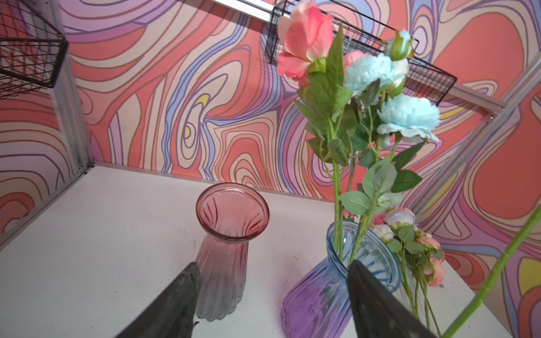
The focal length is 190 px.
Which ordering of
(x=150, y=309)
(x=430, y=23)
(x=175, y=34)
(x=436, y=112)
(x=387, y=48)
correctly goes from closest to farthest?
1. (x=150, y=309)
2. (x=436, y=112)
3. (x=387, y=48)
4. (x=175, y=34)
5. (x=430, y=23)

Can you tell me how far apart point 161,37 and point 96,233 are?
1.396ft

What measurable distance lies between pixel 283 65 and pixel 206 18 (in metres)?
0.325

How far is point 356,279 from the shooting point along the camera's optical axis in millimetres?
86

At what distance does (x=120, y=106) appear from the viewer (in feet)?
1.640

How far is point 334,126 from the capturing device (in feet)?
0.782

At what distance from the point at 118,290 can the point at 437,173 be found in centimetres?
101.9

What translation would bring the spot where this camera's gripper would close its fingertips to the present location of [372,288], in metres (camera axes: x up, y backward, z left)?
(0.006, 0.020, -0.040)

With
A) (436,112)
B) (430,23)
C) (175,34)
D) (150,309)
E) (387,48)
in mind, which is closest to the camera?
(150,309)

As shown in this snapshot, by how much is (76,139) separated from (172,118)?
248 millimetres

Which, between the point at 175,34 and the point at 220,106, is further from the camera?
the point at 220,106

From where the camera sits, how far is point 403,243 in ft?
1.832

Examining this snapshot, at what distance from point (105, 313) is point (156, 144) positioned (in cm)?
39.2

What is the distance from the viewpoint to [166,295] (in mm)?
70

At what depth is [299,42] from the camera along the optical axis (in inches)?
8.26

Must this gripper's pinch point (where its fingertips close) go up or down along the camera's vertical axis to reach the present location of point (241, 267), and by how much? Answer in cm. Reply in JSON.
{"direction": "down", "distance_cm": 9.8}

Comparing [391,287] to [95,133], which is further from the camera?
[95,133]

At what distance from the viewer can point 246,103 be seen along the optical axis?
541mm

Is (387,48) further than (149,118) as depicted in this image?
No

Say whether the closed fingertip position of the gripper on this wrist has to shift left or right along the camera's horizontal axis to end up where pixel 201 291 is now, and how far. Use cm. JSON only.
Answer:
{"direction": "left", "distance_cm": 11.1}

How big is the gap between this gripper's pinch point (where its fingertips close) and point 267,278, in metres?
0.371

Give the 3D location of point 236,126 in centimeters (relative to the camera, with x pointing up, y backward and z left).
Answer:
(11.2, -56.8, 10.7)

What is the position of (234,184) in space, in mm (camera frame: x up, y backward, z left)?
(-27, -293, 59)

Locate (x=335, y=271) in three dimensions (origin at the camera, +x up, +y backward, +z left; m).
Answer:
(-0.127, -0.243, -0.081)

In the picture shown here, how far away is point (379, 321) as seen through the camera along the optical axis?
0.068 m

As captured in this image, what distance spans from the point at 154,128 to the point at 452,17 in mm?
846

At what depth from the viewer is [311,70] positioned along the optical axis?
0.746 ft
